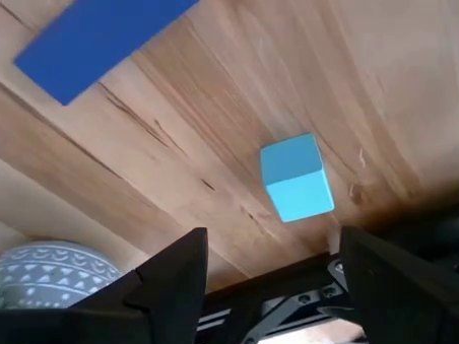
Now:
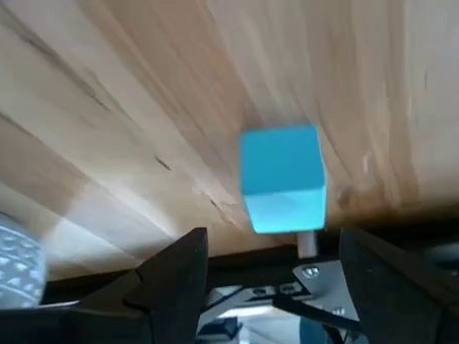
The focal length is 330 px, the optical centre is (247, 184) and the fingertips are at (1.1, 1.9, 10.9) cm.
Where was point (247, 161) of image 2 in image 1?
[266, 163]
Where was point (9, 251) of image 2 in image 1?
[100, 273]
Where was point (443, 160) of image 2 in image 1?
[427, 147]
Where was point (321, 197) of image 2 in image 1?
[322, 180]
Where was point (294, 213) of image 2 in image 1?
[306, 197]
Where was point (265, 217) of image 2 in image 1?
[287, 206]
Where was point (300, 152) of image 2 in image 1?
[302, 150]
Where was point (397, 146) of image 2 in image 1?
[382, 140]
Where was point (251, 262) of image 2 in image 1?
[293, 272]
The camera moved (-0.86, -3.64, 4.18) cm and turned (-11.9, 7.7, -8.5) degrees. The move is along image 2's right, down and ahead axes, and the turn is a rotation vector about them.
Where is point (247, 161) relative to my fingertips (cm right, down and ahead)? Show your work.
Match in image 1: (266, 163)
Lens distortion: small
Corrected for the turn = (266, 163) rotated by (11.9, -7.7, 8.5) degrees = (230, 92)
Shift in y = 92 - 161 = -69 px
Pixels from centre = 92 - 184 = -92 px
Depth = (focal length · move down - pixels from centre · move ahead) / shift = (330 · (-3.64) - (-92) · 4.18) / (-69) = (-1201.2 - (-384.56)) / (-69) = -816.64 / (-69) = 11.8 cm
Right of the camera = (x - centre x) · depth / focal length = (247 - 247) · 11.8 / 330 = 0.0 cm
Down from the camera = (y - centre y) · depth / focal length = (161 - 184) · 11.8 / 330 = -0.8 cm
Offset = (right, down, depth) - fingertips = (0.0, -0.8, 11.8) - (1.1, 1.9, 10.9) = (-1.1, -2.7, 0.9) cm
Between the fingers? no
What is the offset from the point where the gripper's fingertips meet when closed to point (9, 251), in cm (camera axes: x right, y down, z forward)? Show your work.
Match in image 1: (100, 273)
Lens distortion: small
Corrected for the turn = (100, 273) rotated by (11.9, -7.7, 8.5) degrees = (41, 180)
Shift in y = 180 - 251 = -71 px
Pixels from centre = 180 - 184 = -4 px
Depth = (focal length · move down - pixels from centre · move ahead) / shift = (330 · (-3.64) - (-4) · 4.18) / (-71) = (-1201.2 - (-16.72)) / (-71) = -1184.48 / (-71) = 16.7 cm
Right of the camera = (x - centre x) · depth / focal length = (9 - 247) · 16.7 / 330 = -12.0 cm
Down from the camera = (y - centre y) · depth / focal length = (251 - 184) · 16.7 / 330 = 3.4 cm
Offset = (right, down, depth) - fingertips = (-12.0, 3.4, 16.7) - (1.1, 1.9, 10.9) = (-13.1, 1.5, 5.8) cm
Between the fingers? no
